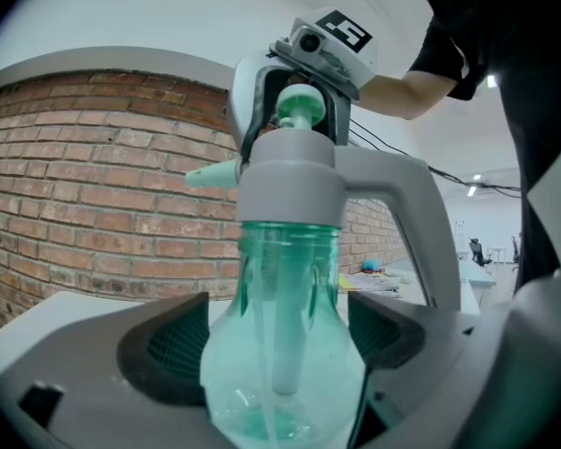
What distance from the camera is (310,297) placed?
5.9cm

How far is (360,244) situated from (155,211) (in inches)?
38.35

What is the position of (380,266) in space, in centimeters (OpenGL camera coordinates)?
(75.5, -32.3, -98.6)

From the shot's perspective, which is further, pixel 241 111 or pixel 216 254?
pixel 216 254

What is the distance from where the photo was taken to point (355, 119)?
629 mm

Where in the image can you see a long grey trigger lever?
(408,215)

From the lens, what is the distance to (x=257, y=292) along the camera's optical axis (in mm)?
64

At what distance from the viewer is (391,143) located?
0.913m

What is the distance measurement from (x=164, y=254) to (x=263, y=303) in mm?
412

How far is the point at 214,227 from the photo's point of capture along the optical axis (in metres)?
0.419

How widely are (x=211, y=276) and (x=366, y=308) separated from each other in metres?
0.436

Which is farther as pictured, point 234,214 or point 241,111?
point 234,214

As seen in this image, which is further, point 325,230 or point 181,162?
point 181,162

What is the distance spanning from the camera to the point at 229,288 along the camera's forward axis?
0.433m

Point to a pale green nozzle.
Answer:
[210, 173]

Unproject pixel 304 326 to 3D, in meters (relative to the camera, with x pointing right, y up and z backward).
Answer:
(0.011, -0.047, -0.061)

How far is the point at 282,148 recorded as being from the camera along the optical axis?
71 millimetres

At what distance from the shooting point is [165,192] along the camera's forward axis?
1.134ft

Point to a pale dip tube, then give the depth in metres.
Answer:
(284, 315), 0.068 metres

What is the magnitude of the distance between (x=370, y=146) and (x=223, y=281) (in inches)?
36.66

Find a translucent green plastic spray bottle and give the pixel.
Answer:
(285, 374)
